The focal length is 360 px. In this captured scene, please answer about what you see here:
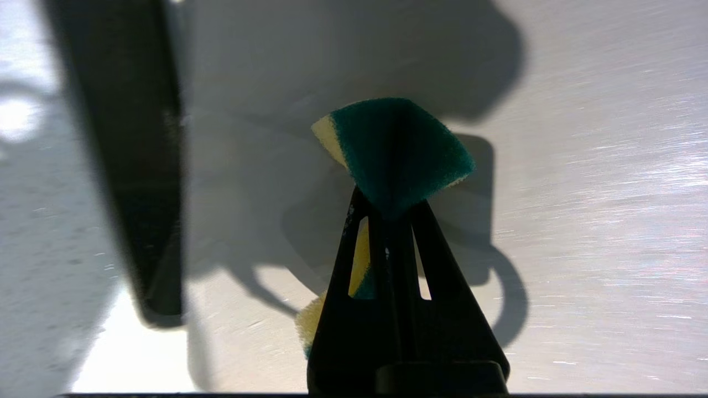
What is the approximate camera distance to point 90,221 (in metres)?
0.19

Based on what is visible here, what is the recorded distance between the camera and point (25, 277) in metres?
0.19

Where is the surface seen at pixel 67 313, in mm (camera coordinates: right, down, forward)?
(-166, 63, 205)

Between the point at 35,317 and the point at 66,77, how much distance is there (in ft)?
0.45

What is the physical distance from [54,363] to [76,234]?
89 millimetres

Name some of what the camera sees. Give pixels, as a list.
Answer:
- small green-and-yellow sponge (395,146)

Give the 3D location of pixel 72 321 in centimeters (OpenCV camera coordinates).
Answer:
(-16.5, 6.9, 20.8)

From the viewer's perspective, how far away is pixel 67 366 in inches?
8.53

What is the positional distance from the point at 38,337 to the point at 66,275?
0.04m

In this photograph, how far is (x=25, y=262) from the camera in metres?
0.19

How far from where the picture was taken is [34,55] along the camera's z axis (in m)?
0.16

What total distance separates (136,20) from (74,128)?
0.06 m

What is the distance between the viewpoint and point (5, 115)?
0.539 feet

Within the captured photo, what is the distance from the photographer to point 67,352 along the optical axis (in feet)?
0.70

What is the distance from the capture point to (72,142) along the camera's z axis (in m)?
0.18
